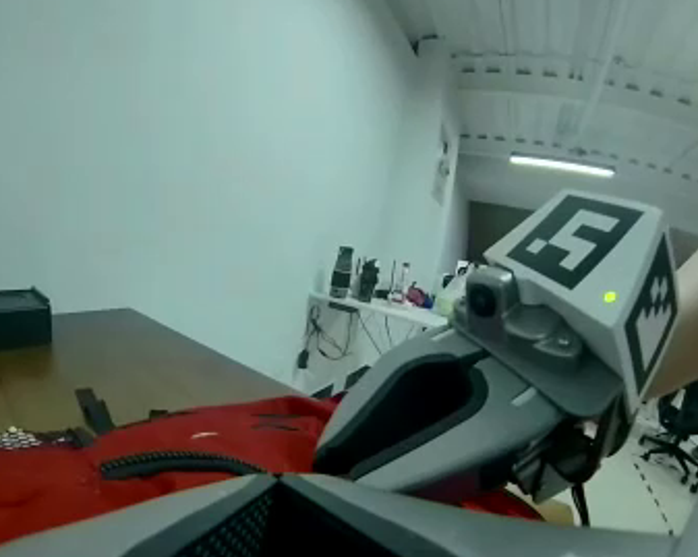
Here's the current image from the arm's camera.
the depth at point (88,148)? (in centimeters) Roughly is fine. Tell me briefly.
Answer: In camera coordinates, point (88,148) has a depth of 54 centimeters.
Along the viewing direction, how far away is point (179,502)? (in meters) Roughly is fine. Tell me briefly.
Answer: Point (179,502) has a depth from the camera of 0.07 meters.
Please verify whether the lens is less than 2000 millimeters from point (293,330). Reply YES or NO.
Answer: YES
